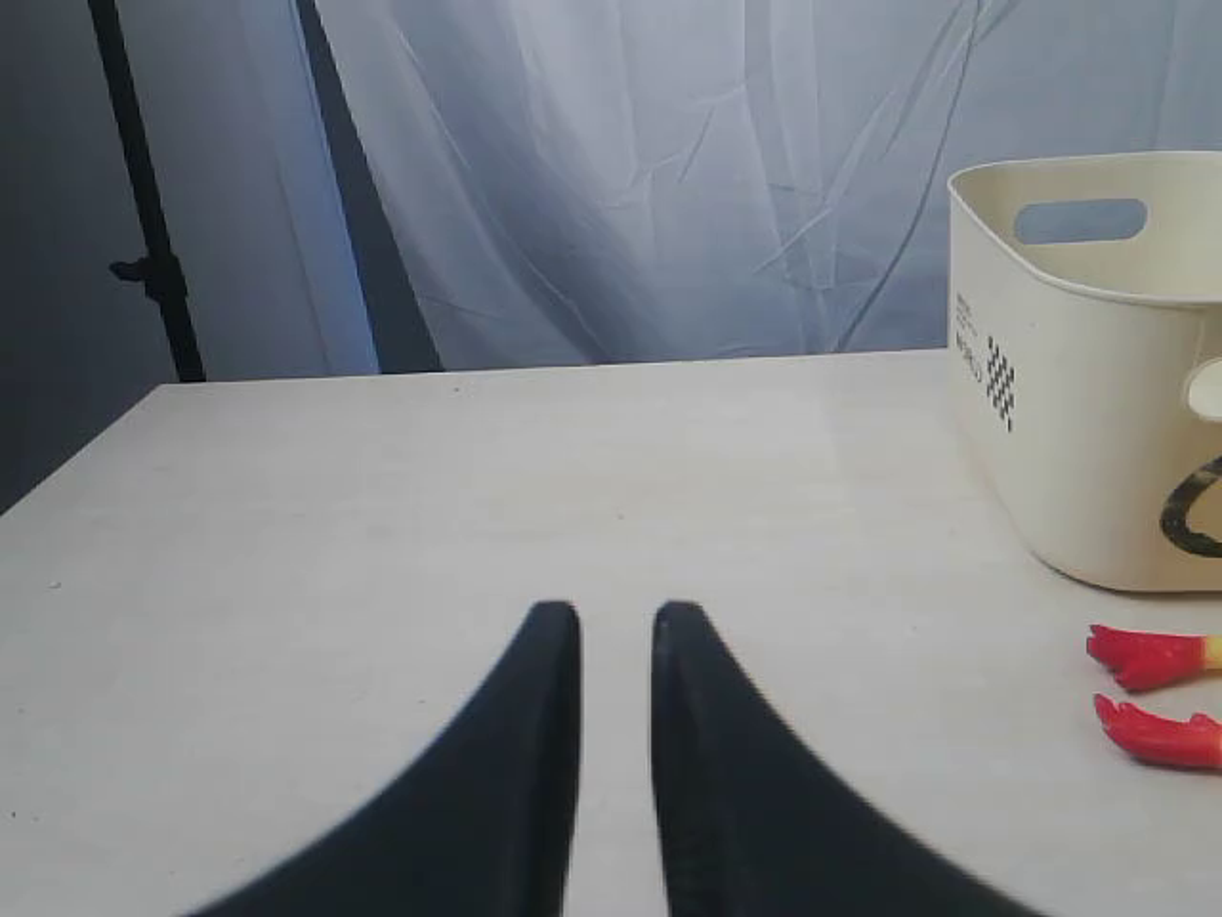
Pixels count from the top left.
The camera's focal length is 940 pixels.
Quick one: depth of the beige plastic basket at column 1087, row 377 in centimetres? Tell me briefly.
Depth: 37.7 cm.
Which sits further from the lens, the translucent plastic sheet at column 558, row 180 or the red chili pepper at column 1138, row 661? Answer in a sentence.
The translucent plastic sheet is the more distant one.
